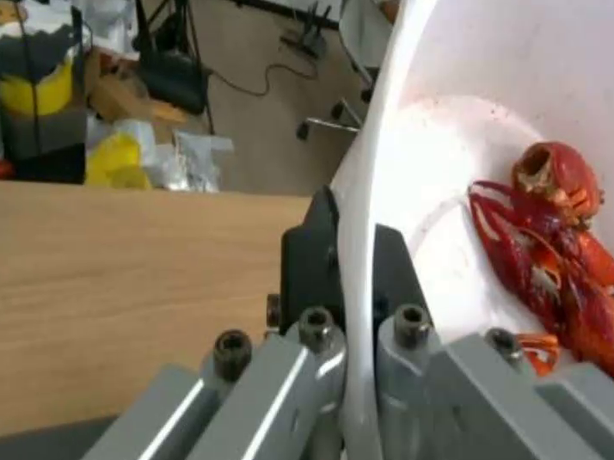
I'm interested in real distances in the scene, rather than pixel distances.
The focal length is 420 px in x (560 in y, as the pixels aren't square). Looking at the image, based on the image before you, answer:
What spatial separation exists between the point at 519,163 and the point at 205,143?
5.826ft

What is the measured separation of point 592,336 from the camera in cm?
19.2

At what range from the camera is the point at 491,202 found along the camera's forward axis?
214 millimetres

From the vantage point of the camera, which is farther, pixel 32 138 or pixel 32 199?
pixel 32 138

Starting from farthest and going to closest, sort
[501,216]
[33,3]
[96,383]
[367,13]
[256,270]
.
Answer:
[367,13] > [33,3] > [256,270] > [96,383] > [501,216]

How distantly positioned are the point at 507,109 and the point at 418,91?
5.8 cm

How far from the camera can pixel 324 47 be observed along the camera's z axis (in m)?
3.01

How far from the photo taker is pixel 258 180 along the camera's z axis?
1.98 meters

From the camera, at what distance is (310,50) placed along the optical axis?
2.88 meters

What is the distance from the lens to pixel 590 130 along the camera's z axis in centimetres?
21.9

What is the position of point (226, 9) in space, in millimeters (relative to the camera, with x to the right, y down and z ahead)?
(-531, -1092, 2714)

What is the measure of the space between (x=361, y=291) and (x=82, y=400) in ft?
1.38

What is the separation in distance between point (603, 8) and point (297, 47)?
9.229 ft

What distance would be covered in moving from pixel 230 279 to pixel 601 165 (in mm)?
457

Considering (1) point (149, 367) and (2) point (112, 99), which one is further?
(2) point (112, 99)

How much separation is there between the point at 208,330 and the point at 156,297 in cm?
7.4

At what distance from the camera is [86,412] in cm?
42.2

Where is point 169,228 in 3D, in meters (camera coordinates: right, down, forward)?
(-0.196, -0.002, 0.590)

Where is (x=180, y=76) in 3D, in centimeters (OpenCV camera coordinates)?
(-59.6, -54.4, 193.2)

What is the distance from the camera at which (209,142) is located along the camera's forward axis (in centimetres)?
190.4

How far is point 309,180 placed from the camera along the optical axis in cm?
213.2

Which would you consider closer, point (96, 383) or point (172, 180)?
point (96, 383)

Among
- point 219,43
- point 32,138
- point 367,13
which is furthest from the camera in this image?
point 219,43
